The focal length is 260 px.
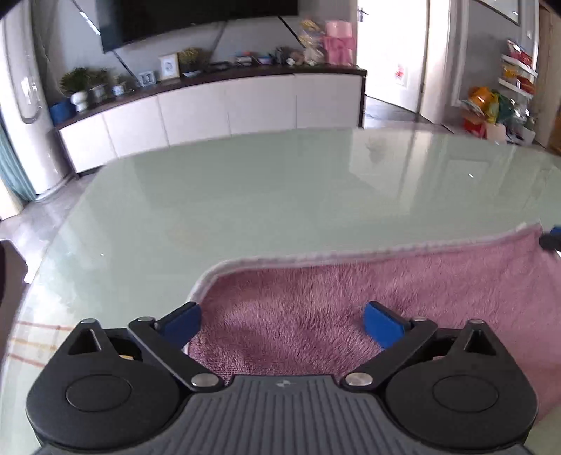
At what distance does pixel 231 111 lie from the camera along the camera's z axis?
133.4 cm

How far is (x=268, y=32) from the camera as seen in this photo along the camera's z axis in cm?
125.3

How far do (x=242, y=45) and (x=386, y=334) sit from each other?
178.5 cm

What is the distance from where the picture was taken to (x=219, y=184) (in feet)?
0.996

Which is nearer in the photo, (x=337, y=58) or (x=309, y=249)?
(x=309, y=249)

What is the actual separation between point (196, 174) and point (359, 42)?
2753 millimetres

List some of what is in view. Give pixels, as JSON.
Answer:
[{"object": "pink towel", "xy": [387, 301]}, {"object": "glass table", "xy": [281, 196]}]

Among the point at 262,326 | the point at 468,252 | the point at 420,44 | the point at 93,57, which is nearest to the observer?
the point at 262,326

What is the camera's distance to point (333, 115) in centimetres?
137.8

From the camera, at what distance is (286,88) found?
1253 millimetres

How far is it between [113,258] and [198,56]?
1679 millimetres

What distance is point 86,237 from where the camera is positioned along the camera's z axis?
249 millimetres

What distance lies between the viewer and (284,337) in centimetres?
14.9

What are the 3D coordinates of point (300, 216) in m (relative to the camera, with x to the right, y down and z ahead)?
(0.019, -0.024, 0.256)

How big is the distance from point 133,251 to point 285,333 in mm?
176

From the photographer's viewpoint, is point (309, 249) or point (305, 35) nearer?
point (309, 249)

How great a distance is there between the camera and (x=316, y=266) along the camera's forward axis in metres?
0.186

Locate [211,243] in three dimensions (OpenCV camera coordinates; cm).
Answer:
(-6.5, 0.3, 23.4)
